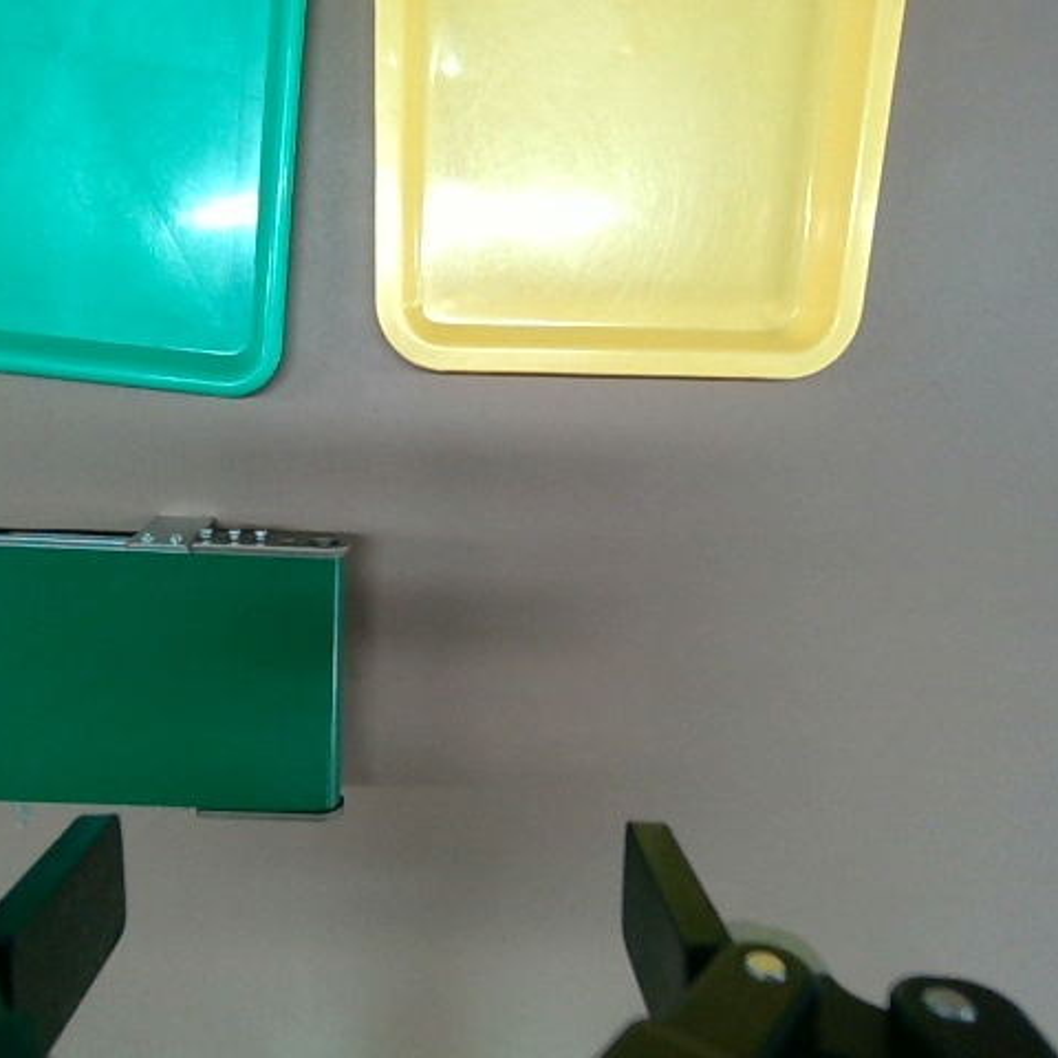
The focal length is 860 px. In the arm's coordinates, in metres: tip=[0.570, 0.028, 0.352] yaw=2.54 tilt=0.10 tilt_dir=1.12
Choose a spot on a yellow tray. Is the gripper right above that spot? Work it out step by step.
Yellow tray: pixel (631, 186)
Going straight down, the gripper lands at: (404, 507)
Gap right in the picture ≈ 0.128 m
Gap up in the picture ≈ 0.180 m
Picture right, in the arm's axes = (cos(yaw), sin(yaw)) = (cos(2.54), sin(2.54)) = (-0.824, 0.566)
Picture up, in the arm's axes = (-sin(yaw), cos(yaw)) = (-0.566, -0.824)
Move = gap right * picture right + gap up * picture up = 0.128 * (-0.824, 0.566) + 0.180 * (-0.566, -0.824) = (-0.207, -0.076) m
New position = tip + move = (0.570, 0.028) + (-0.207, -0.076) = (0.363, -0.048) m
Length of the move = sqrt((-0.207)^2 + (-0.076)^2) = 0.221 m
Lined up (within 0.02 m)? 0.221 >= 0.02, so no
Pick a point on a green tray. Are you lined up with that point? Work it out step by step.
Green tray: pixel (47, 186)
Going straight down, the gripper lands at: (404, 507)
Gap right in the picture ≈ -0.192 m
Gap up in the picture ≈ 0.183 m
Picture right, in the arm's axes = (cos(yaw), sin(yaw)) = (cos(2.54), sin(2.54)) = (-0.824, 0.566)
Picture up, in the arm's axes = (-sin(yaw), cos(yaw)) = (-0.566, -0.824)
Move = gap right * picture right + gap up * picture up = -0.192 * (-0.824, 0.566) + 0.183 * (-0.566, -0.824) = (0.055, -0.259) m
New position = tip + move = (0.570, 0.028) + (0.055, -0.259) = (0.625, -0.231) m
Length of the move = sqrt(0.055^2 + (-0.259)^2) = 0.265 m
Lined up (within 0.02 m)? 0.265 >= 0.02, so no
